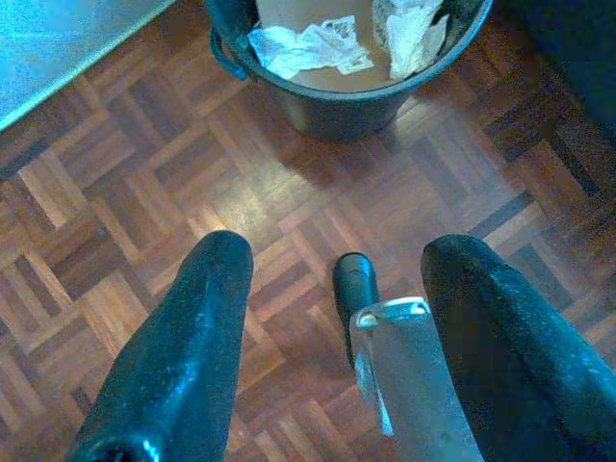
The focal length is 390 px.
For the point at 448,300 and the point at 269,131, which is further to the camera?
the point at 269,131

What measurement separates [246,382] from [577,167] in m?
0.655

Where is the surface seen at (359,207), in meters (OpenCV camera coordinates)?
(0.088, -0.039, 0.649)

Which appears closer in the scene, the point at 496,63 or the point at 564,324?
the point at 564,324

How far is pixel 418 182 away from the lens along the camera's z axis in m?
0.645

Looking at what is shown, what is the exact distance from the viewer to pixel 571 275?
24.61 inches

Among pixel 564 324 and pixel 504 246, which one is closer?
pixel 564 324

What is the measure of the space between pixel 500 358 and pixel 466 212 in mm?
620

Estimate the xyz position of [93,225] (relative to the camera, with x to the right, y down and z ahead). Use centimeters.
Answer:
(-36.9, -0.8, 67.1)

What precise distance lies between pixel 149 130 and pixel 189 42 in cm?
16.9

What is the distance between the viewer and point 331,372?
63.7 cm

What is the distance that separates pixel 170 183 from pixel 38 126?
260mm

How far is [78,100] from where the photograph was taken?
0.680 m

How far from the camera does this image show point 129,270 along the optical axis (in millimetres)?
663

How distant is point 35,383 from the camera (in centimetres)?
65.7

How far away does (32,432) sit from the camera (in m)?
0.652

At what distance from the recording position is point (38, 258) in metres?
0.671

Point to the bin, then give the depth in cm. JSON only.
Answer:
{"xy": [336, 67], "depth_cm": 52.9}
